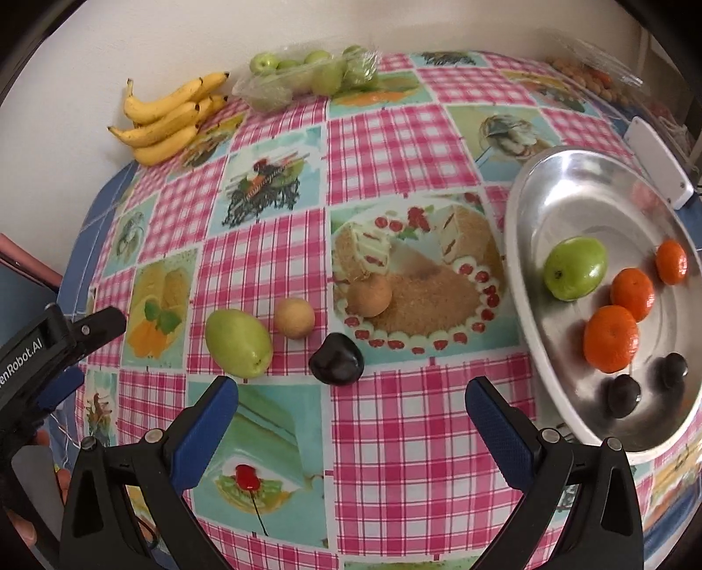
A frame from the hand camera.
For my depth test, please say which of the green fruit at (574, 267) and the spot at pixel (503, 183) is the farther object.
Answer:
spot at pixel (503, 183)
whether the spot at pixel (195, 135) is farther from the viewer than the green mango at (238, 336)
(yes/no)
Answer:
Yes.
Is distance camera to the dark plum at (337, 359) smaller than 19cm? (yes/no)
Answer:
Yes.
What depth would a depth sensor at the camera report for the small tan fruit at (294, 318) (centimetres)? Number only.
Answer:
15.2
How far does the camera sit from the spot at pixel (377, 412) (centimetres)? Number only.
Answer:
14.3
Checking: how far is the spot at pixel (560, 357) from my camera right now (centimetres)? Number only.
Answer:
12.2
